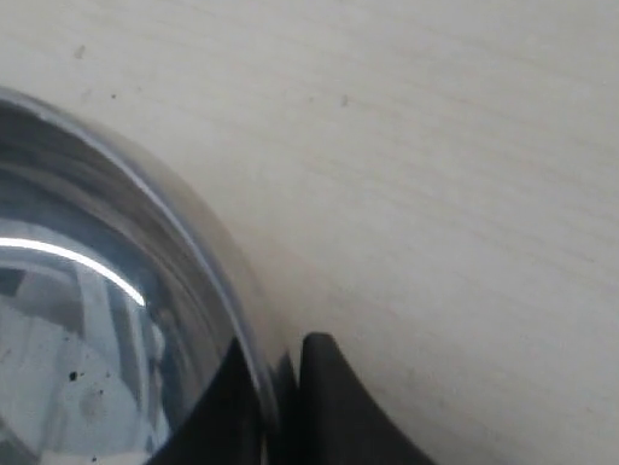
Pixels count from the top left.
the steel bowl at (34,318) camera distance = 14.8 cm
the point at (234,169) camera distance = 15.4 cm
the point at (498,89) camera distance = 13.7 cm
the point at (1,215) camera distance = 15.0 cm
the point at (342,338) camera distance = 14.7 cm
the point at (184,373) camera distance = 14.0 cm
